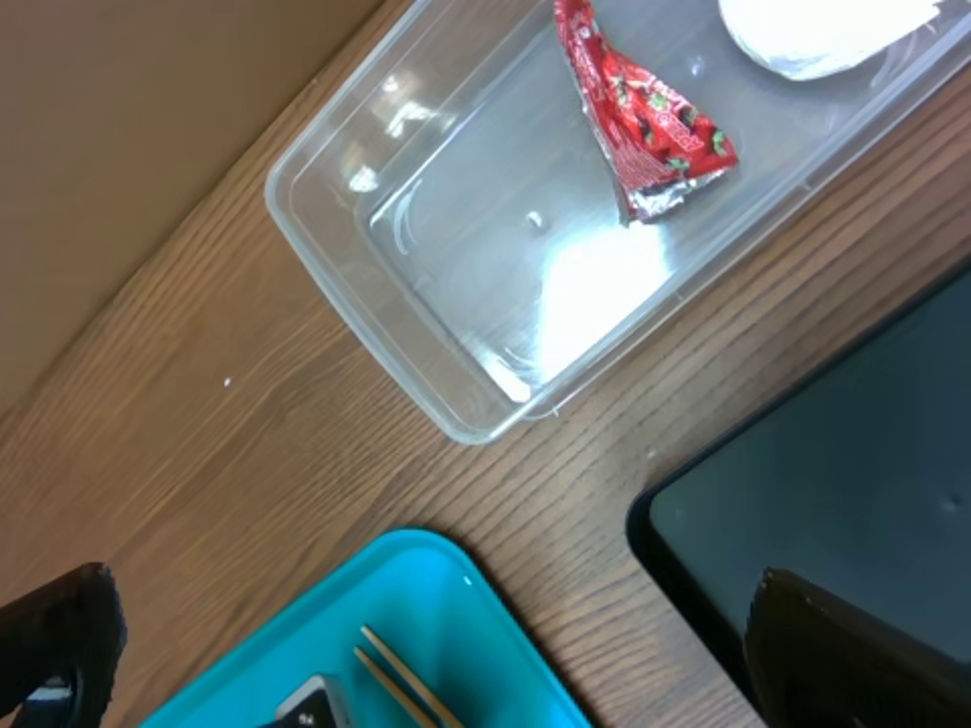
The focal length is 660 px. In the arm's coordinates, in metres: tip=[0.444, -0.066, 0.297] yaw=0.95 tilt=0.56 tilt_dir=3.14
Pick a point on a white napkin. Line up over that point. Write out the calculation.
White napkin: pixel (822, 31)
Spot straight below the gripper: (613, 430)
Gap right in the picture: about 0.104 m
Gap up in the picture: about 0.205 m
Picture right, in the arm's axes = (cos(yaw), sin(yaw)) = (cos(0.95), sin(0.95)) = (0.582, 0.813)
Picture up, in the arm's axes = (-sin(yaw), cos(yaw)) = (-0.813, 0.582)
Move = gap right * picture right + gap up * picture up = 0.104 * (0.582, 0.813) + 0.205 * (-0.813, 0.582) = (-0.106, 0.204) m
Target = tip + move = (0.444, -0.066) + (-0.106, 0.204) = (0.338, 0.138) m
Length of the move = sqrt((-0.106)^2 + 0.204^2) = 0.230 m
Lined up before moving (within 0.02 m)? 0.230 >= 0.02, so no
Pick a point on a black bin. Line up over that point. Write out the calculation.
Black bin: pixel (923, 486)
Spot straight below the gripper: (613, 430)
Gap right in the picture: about 0.156 m
Gap up in the picture: about -0.025 m
Picture right, in the arm's axes = (cos(yaw), sin(yaw)) = (cos(0.95), sin(0.95)) = (0.582, 0.813)
Picture up, in the arm's axes = (-sin(yaw), cos(yaw)) = (-0.813, 0.582)
Move = gap right * picture right + gap up * picture up = 0.156 * (0.582, 0.813) + (-0.025) * (-0.813, 0.582) = (0.111, 0.112) m
Target = tip + move = (0.444, -0.066) + (0.111, 0.112) = (0.555, 0.046) m
Length of the move = sqrt(0.111^2 + 0.112^2) = 0.158 m
Lined up before moving (within 0.02 m)? 0.158 >= 0.02, so no
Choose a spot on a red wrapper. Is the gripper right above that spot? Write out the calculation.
Red wrapper: pixel (644, 122)
Spot straight below the gripper: (613, 430)
Gap right in the picture: about 0.019 m
Gap up in the picture: about 0.173 m
Picture right, in the arm's axes = (cos(yaw), sin(yaw)) = (cos(0.95), sin(0.95)) = (0.582, 0.813)
Picture up, in the arm's axes = (-sin(yaw), cos(yaw)) = (-0.813, 0.582)
Move = gap right * picture right + gap up * picture up = 0.019 * (0.582, 0.813) + 0.173 * (-0.813, 0.582) = (-0.130, 0.116) m
Target = tip + move = (0.444, -0.066) + (-0.130, 0.116) = (0.314, 0.050) m
Length of the move = sqrt((-0.130)^2 + 0.116^2) = 0.174 m
Lined up (within 0.02 m)? 0.174 >= 0.02, so no
